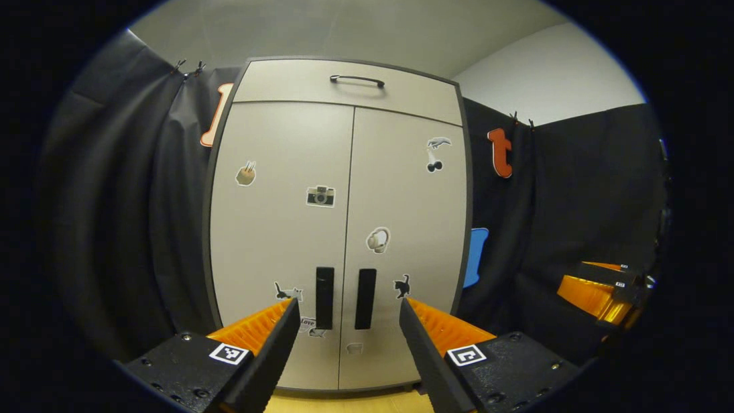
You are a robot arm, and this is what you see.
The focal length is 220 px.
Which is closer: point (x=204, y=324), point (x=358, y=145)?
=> point (x=358, y=145)
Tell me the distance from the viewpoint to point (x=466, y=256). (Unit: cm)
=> about 39.4 cm
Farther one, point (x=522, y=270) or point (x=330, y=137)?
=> point (x=522, y=270)
